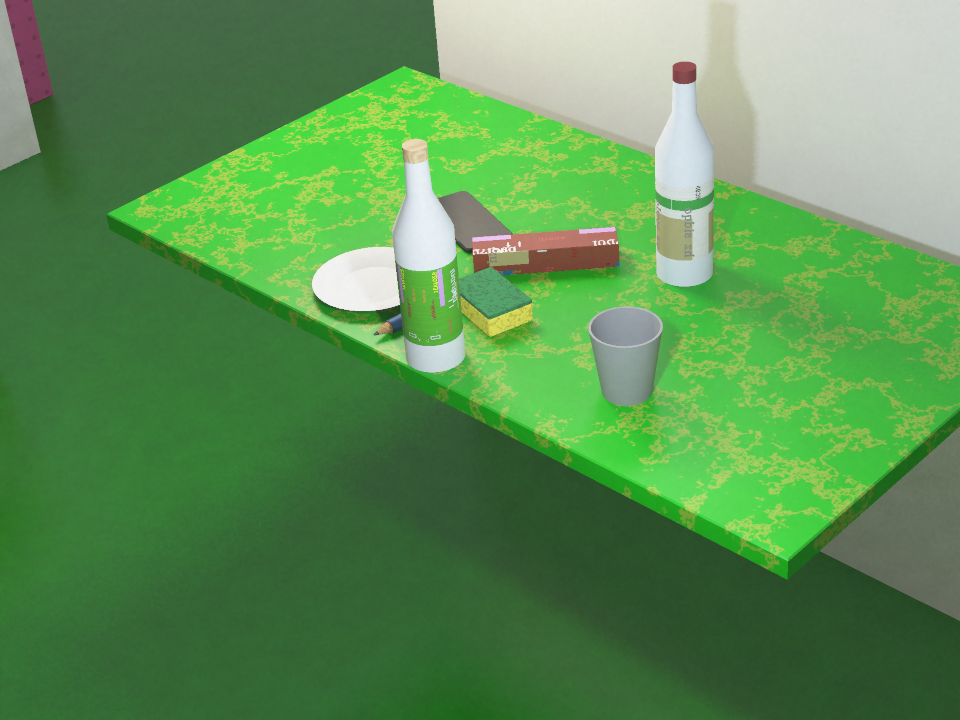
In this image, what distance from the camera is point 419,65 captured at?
4.566 metres

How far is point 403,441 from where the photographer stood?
3.221m

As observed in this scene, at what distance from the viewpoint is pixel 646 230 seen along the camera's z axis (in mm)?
2428

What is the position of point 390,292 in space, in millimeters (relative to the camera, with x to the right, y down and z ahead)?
(-121, -91, 2333)

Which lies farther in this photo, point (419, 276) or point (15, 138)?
point (15, 138)

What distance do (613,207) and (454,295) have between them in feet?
1.446

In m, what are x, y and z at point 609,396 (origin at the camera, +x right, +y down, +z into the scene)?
(0.157, 0.044, 2.094)

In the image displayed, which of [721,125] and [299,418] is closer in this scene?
[721,125]

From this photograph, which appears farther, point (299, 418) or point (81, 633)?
point (299, 418)

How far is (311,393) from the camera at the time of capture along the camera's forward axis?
11.052 feet

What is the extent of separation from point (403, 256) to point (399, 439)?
1.169m

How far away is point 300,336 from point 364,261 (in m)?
1.165

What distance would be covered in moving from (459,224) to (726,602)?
0.804 meters

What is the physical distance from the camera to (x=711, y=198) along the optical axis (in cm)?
224.7

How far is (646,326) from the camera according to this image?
2.097 meters

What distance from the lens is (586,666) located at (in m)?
2.709

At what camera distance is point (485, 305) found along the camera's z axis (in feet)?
7.335
